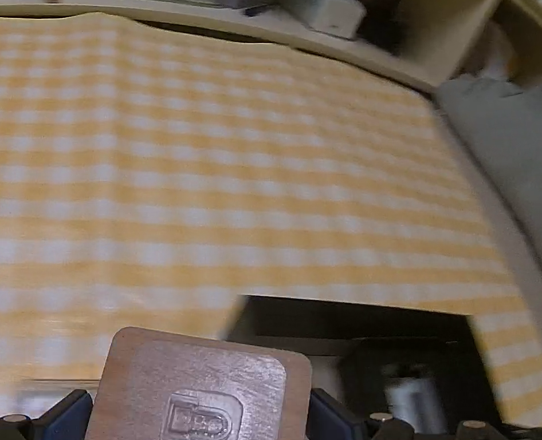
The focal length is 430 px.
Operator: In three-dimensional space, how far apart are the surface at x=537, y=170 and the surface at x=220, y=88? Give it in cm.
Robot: It comes to 49.5 centimeters.
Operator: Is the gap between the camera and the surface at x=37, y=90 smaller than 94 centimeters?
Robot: yes
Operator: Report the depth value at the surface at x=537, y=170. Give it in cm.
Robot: Depth: 58.7 centimeters.
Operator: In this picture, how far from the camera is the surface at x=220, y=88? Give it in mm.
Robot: It's about 498 millimeters away.
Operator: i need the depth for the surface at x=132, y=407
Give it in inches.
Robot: 4.3 inches.
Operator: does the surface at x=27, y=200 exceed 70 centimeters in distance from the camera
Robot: no
